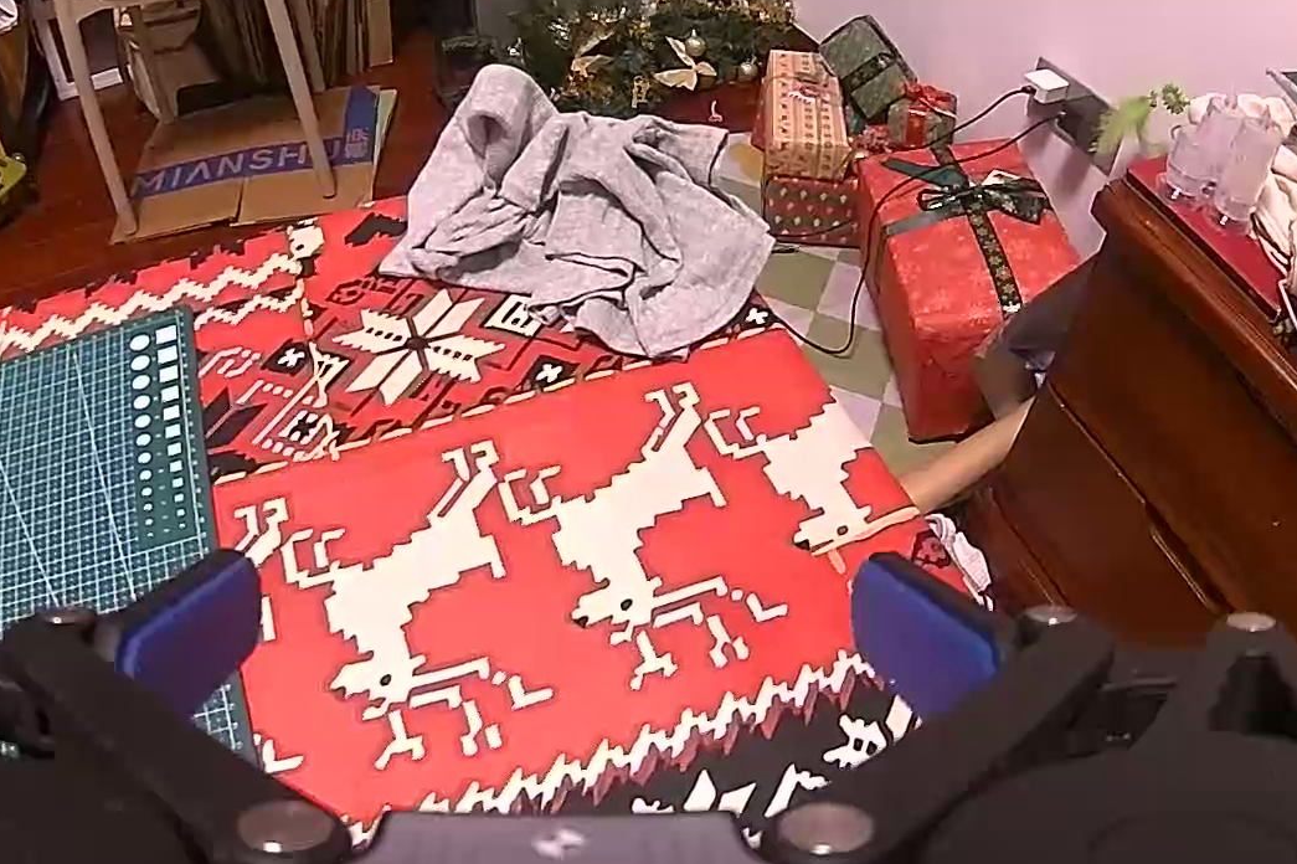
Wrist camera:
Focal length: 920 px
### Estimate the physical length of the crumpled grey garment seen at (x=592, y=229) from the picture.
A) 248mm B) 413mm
A

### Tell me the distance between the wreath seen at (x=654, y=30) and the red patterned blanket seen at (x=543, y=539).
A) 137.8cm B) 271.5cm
A

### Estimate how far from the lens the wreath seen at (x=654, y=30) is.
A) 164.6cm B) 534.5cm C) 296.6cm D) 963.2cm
A

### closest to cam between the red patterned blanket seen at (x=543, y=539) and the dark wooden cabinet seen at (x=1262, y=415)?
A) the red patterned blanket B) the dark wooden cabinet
A

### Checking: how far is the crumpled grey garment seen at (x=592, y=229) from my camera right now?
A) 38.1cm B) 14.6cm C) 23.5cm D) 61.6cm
D

